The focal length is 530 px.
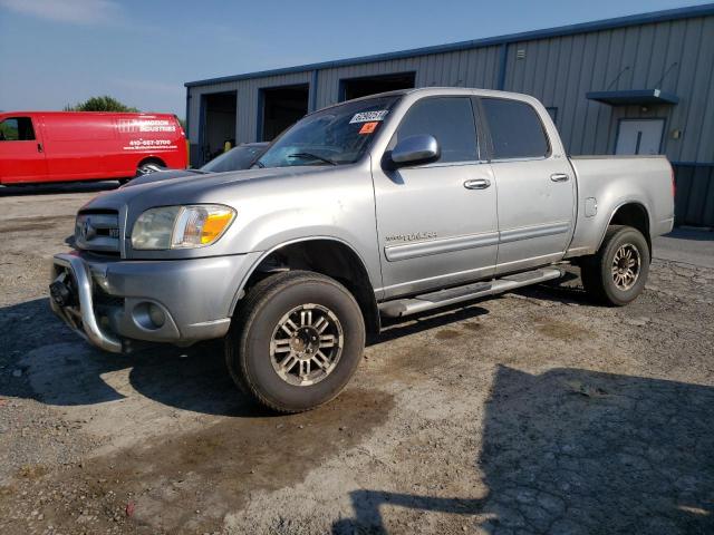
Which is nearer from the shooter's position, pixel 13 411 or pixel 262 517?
pixel 262 517

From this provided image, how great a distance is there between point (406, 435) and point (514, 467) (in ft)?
1.87

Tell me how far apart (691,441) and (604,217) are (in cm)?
248

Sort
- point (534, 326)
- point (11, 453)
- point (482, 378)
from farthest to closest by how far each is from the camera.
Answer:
point (534, 326), point (482, 378), point (11, 453)

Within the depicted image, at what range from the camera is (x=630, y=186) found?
194 inches

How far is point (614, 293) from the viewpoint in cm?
500

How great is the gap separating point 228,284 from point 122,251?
0.62 metres

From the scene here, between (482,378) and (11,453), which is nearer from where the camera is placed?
(11,453)

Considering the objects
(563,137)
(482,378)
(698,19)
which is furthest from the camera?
(563,137)

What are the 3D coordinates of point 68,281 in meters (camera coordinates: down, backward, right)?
(0.08, -3.08, -1.66)

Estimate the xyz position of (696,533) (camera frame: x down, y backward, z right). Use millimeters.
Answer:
(1020, -2049, 1303)

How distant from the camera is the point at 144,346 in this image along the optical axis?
2.88m

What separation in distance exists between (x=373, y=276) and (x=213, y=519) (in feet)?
5.39

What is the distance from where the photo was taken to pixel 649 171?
511 cm

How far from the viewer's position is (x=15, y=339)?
415 cm

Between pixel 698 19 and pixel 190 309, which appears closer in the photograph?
pixel 190 309

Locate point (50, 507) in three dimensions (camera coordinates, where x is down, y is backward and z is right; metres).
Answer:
(1.00, -2.22, -1.27)

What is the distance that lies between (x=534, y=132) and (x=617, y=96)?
9.30 metres

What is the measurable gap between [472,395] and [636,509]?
1180mm

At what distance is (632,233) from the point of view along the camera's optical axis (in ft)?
16.4

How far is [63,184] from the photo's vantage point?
16.0m

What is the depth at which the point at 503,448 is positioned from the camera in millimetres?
2654

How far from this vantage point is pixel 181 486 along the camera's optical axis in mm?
2371
